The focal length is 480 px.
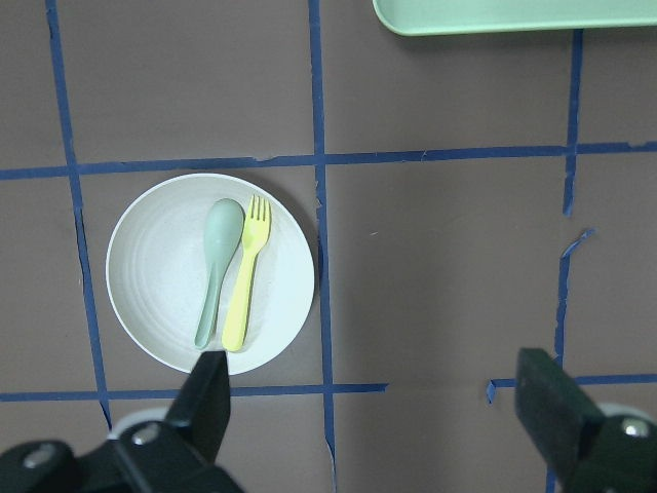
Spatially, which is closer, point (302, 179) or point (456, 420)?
point (302, 179)

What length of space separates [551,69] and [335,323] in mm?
316

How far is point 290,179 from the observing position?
463 mm

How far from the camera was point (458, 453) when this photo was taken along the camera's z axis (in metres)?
0.515

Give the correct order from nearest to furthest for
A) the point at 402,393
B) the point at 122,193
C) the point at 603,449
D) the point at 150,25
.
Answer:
1. the point at 603,449
2. the point at 150,25
3. the point at 122,193
4. the point at 402,393

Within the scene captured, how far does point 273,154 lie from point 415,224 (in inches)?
6.00

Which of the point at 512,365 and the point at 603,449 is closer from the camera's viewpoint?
the point at 603,449

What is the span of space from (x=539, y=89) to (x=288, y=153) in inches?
9.43

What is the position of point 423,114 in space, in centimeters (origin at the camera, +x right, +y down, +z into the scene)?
(8.1, -12.2, 44.8)

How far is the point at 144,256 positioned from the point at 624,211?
47.0cm

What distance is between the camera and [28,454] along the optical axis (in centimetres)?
9.2

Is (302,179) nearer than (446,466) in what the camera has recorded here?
Yes

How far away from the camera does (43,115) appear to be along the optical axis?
45.2cm

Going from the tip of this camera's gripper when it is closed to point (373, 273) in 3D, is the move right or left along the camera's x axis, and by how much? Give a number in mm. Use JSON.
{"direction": "right", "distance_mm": 25}

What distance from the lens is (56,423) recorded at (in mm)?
514

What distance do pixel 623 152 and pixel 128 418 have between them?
22.31 inches

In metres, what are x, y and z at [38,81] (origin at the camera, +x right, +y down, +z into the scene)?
(-0.279, -0.152, 0.446)

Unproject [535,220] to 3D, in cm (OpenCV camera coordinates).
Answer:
(19.2, -2.4, 46.5)

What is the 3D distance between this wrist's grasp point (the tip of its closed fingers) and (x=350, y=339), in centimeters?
33.9

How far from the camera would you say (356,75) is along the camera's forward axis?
0.442 meters

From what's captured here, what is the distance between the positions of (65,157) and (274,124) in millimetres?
204

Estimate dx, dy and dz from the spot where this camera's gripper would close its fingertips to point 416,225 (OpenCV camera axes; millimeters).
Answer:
(66, -58, 309)

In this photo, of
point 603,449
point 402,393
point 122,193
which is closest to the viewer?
point 603,449

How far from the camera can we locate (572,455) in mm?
109

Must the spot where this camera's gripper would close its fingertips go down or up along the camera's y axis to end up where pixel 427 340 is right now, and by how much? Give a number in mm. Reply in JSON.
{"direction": "down", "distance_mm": 59}

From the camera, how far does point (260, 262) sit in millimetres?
477

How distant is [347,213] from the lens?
468mm
